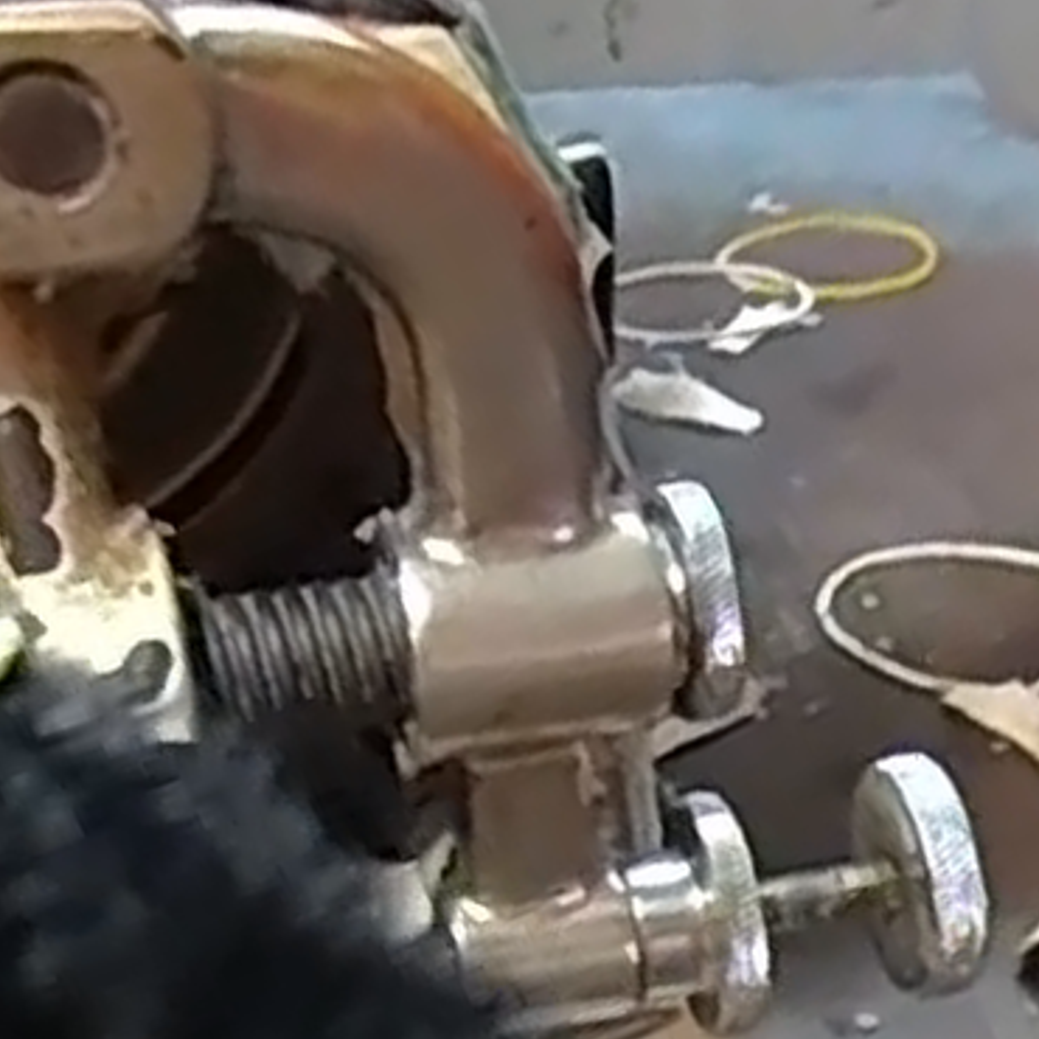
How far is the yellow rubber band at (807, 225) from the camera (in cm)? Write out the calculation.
Edge pixels: (714, 256), (940, 256)
Actual span ≈ 5.4 cm
Span in pixels = 940 - 714 = 226 px
Focal length ≈ 2130 px
Distance = focal length · actual span / span in pixels = 2130 · 5.4 / 226 = 50.9 cm
